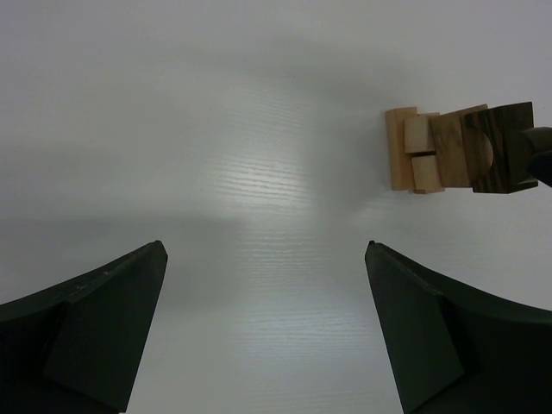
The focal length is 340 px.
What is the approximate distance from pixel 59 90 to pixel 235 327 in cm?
22.3

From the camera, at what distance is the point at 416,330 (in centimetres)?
9.5

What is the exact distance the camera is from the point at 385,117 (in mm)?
312

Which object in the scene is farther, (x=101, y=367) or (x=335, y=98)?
(x=335, y=98)

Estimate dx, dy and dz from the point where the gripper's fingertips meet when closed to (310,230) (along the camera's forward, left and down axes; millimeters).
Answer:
(148, -35, 2)

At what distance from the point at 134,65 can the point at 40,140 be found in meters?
0.085

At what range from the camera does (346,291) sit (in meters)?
0.312

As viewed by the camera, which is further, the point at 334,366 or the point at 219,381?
the point at 334,366

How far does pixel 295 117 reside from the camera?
28.7 cm

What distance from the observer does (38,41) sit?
0.230m

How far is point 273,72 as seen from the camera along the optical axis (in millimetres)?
279

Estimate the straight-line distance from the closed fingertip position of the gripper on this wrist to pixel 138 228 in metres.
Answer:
0.147

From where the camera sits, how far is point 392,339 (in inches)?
4.55

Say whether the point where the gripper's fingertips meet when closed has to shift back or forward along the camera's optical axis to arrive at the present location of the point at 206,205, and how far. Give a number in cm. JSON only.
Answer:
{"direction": "forward", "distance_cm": 12.1}

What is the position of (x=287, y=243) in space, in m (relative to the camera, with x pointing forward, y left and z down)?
(0.292, -0.007, 0.031)

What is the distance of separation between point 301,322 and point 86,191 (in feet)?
0.671

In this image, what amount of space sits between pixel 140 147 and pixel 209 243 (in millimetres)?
90

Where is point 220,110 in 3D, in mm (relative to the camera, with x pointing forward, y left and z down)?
(269, 47, -77)

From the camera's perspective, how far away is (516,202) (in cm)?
36.5

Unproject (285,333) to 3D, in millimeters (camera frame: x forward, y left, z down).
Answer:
(297, -6, 111)

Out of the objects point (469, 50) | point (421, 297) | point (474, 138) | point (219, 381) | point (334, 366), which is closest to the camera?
point (421, 297)

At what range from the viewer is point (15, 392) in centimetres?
6.7

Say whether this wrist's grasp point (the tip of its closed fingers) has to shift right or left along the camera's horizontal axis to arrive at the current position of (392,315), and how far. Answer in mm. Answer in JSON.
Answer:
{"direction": "right", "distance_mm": 45}

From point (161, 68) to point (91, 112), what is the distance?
60 mm

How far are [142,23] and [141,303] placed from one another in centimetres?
21.8

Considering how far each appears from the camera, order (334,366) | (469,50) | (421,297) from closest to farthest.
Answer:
(421,297)
(334,366)
(469,50)
